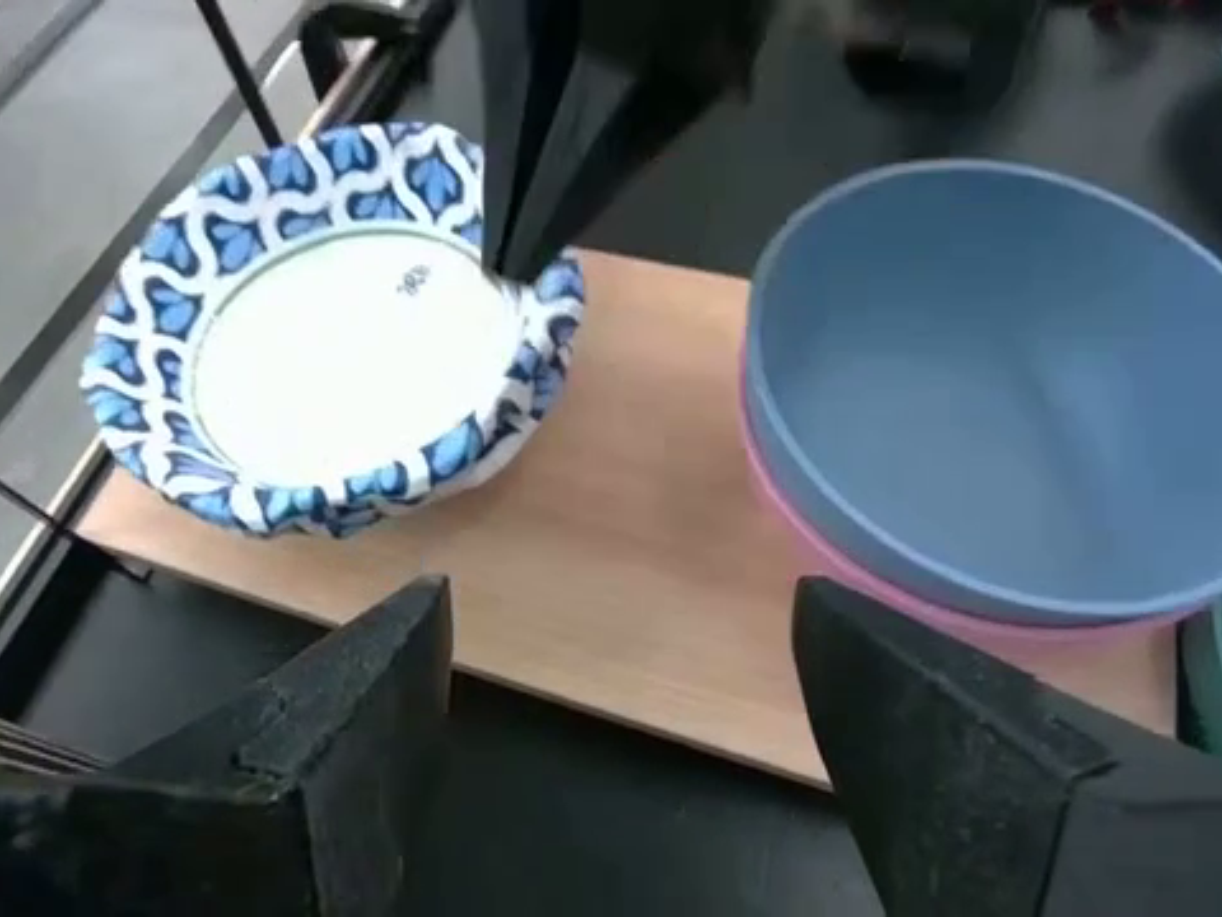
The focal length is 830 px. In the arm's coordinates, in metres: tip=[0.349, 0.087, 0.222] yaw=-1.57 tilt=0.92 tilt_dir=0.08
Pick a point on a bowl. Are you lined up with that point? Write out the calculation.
Bowl: pixel (1042, 449)
Spot straight below the gripper: (648, 852)
Gap right in the picture ≈ 0.137 m
Gap up in the picture ≈ 0.106 m
Picture right, in the arm's axes = (cos(yaw), sin(yaw)) = (cos(-1.57), sin(-1.57)) = (0.001, -1.000)
Picture up, in the arm's axes = (-sin(yaw), cos(yaw)) = (1.000, 0.001)
Move = gap right * picture right + gap up * picture up = 0.137 * (0.001, -1.000) + 0.106 * (1.000, 0.001) = (0.106, -0.137) m
Target = tip + move = (0.349, 0.087) + (0.106, -0.137) = (0.455, -0.050) m
Distance to move = sqrt(0.106^2 + (-0.137)^2) = 0.173 m
Lined up (within 0.02 m)? 0.173 >= 0.02, so no
